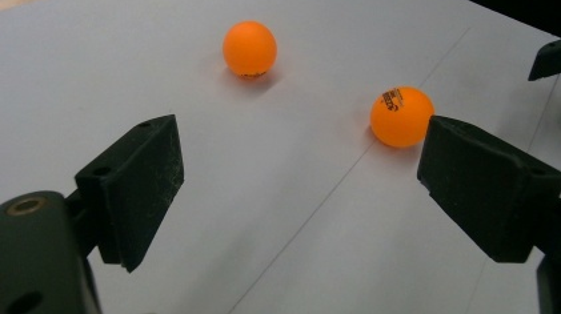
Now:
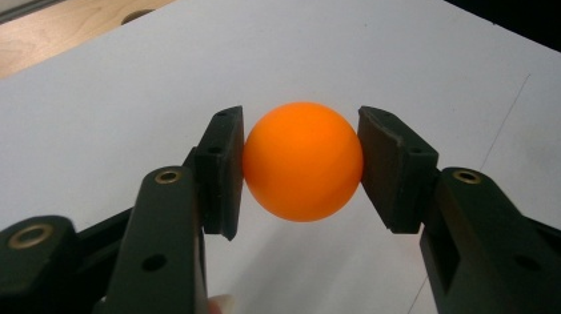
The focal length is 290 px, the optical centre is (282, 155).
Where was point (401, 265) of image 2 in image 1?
[341, 148]
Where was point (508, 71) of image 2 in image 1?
[452, 24]
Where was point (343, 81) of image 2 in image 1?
[305, 23]
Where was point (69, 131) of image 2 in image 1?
[65, 46]
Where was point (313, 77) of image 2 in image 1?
[280, 19]
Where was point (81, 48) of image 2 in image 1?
out of view
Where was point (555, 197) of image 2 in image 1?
[477, 111]
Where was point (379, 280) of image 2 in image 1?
[321, 156]
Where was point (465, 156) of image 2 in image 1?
[405, 80]
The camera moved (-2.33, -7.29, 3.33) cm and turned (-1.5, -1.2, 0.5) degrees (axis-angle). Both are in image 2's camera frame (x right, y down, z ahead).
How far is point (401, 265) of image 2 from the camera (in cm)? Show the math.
Same point in image 1: (341, 148)
Lens distortion: small
With the camera's turn undone = (341, 148) rotated by (1.5, 1.2, -0.5) degrees = (347, 140)
Shift in y = 140 - 265 = -125 px
Pixels from centre = 140 - 155 = -15 px
Depth = (focal length · move down - pixels from centre · move ahead) / shift = (290 · (-7.29) - (-15) · 3.33) / (-125) = (-2114.1 - (-49.95)) / (-125) = -2064.15 / (-125) = 16.5 cm
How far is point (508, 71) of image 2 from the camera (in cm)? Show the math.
Same point in image 1: (452, 24)
Lens distortion: small
With the camera's turn undone = (452, 24) rotated by (1.5, 1.2, -0.5) degrees = (461, 11)
Shift in y = 11 - 71 = -60 px
Pixels from centre = 11 - 155 = -144 px
Depth = (focal length · move down - pixels from centre · move ahead) / shift = (290 · (-7.29) - (-144) · 3.33) / (-60) = (-2114.1 - (-479.52)) / (-60) = -1634.58 / (-60) = 27.2 cm
